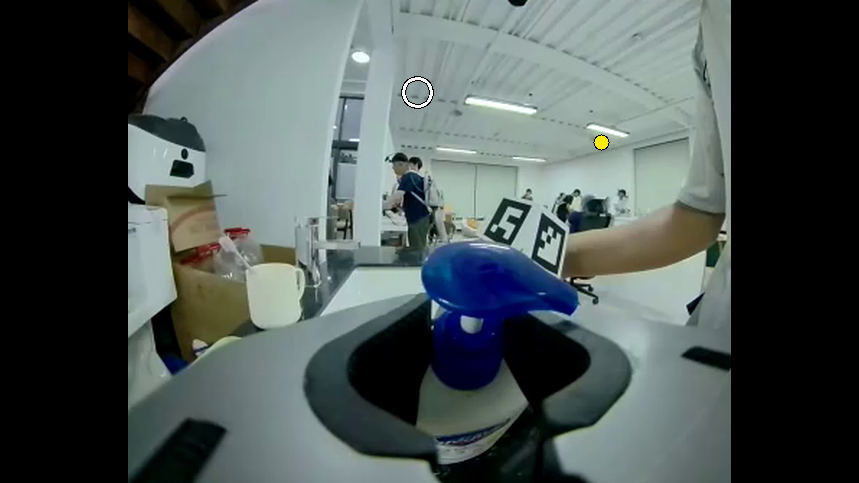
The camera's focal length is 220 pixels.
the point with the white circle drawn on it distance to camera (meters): 3.2
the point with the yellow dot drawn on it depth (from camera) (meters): 3.7
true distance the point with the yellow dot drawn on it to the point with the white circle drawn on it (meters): 4.3
